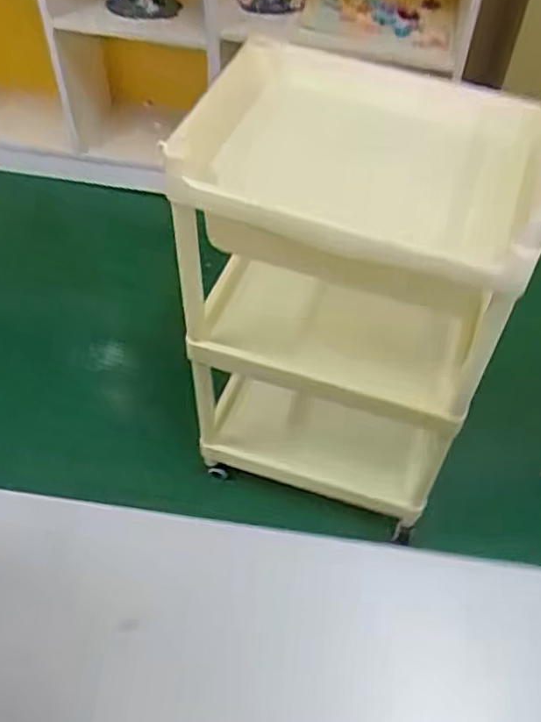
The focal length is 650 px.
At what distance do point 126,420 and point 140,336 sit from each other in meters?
0.26

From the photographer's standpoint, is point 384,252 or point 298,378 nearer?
point 384,252

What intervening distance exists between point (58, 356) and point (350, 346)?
1032 millimetres

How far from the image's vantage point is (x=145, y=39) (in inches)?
71.28

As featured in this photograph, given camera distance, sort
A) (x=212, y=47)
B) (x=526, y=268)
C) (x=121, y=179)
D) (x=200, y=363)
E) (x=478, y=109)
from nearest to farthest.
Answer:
1. (x=526, y=268)
2. (x=478, y=109)
3. (x=200, y=363)
4. (x=212, y=47)
5. (x=121, y=179)

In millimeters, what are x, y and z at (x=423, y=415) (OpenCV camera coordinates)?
(244, 88, 1013)

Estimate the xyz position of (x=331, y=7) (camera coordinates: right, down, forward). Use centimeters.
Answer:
(15.3, -83.8, 167.2)

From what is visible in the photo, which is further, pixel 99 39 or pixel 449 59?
pixel 99 39

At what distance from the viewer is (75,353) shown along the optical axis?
188.6cm

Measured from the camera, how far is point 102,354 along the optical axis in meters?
1.85

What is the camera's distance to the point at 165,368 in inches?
70.44

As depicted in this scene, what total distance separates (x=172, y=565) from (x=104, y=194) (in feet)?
5.80

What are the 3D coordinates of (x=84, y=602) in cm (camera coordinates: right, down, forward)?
(-14.5, 18.9, 50.1)

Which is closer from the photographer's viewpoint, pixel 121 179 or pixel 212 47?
pixel 212 47

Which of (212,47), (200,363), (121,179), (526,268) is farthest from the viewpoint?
(121,179)

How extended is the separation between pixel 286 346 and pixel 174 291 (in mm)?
668

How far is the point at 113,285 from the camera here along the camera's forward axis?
1.86 m

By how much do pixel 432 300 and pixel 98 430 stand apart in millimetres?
1301

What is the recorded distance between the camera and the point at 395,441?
1251 millimetres

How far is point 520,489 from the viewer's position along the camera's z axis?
84.36 inches

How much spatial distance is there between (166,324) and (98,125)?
2.449ft

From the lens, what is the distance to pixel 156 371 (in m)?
1.80

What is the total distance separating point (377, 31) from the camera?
1.68 meters
